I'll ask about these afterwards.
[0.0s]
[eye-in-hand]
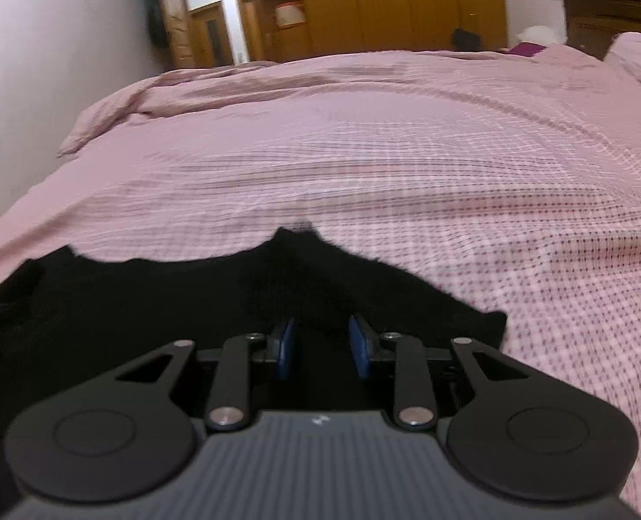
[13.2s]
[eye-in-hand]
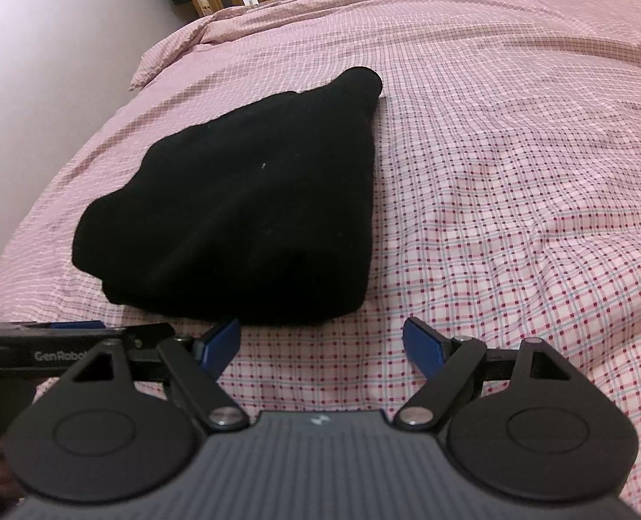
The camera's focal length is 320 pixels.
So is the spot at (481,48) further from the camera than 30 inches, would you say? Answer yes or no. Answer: no
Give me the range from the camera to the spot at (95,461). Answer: about 1.5 inches
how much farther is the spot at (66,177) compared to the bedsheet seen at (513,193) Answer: about 13.1 inches
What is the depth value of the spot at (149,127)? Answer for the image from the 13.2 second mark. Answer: about 20.1 inches
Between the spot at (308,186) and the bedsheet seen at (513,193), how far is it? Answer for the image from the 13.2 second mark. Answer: about 5.6 inches
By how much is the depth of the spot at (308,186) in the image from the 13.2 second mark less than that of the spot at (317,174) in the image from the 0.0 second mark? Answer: 6.7 inches
